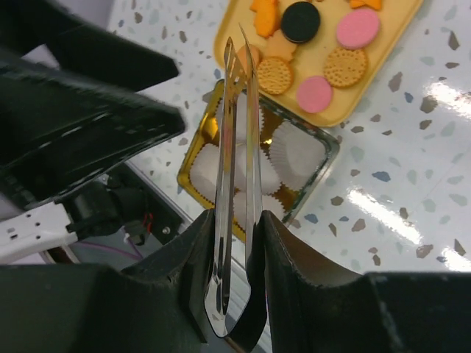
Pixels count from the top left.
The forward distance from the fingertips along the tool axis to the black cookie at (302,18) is 28 centimetres.
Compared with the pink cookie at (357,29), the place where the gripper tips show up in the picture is lower.
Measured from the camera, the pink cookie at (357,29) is 31 centimetres away.
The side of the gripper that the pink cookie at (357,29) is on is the right.
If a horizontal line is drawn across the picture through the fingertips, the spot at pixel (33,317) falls below it.
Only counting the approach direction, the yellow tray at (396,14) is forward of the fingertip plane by 24 centimetres.
